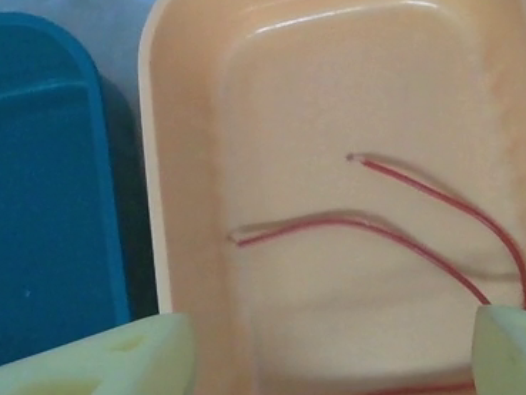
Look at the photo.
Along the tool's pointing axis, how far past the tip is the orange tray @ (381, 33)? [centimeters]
The orange tray @ (381, 33): 20.7 centimeters.
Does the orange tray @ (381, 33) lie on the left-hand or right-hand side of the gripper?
I'd say right.
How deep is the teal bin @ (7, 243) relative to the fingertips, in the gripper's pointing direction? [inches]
Roughly 6.6 inches ahead of the tips.
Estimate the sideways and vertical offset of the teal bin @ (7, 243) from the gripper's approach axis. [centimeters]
You'd move 16.8 centimeters to the left and 10.9 centimeters down.
